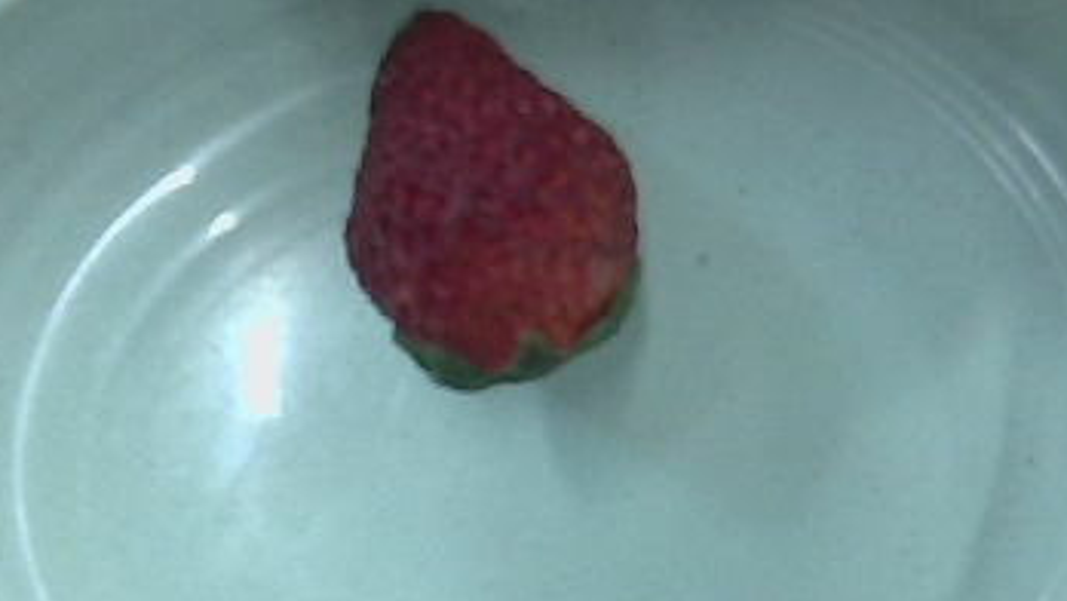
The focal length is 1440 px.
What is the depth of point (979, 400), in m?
0.182
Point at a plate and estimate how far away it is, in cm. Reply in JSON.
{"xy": [942, 476], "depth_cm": 18.9}
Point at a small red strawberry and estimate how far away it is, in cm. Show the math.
Position in the image: (492, 234)
Opposite edges: (372, 107), (602, 337)
Apparent span = √((602 - 372)² + (337 - 107)²) = 325 px
Physical span ≈ 3.4 cm
Distance = focal length × physical span / apparent span = 1440 × 3.4 / 325 = 15.1 cm
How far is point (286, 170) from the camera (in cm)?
15.9
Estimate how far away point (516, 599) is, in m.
0.200
